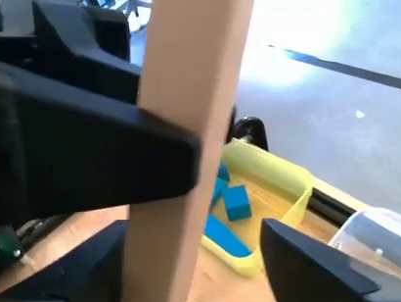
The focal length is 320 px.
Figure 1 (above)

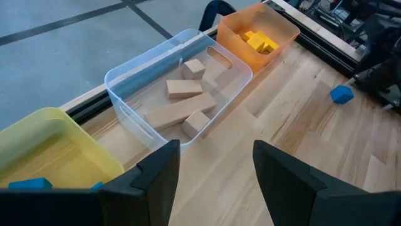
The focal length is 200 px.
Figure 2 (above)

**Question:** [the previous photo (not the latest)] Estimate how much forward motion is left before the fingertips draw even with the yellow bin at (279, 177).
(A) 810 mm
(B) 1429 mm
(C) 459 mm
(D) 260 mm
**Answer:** D

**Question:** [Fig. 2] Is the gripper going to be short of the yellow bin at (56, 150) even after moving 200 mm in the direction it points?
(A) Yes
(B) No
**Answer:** B

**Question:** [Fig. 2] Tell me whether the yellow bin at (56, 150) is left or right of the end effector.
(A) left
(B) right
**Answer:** A

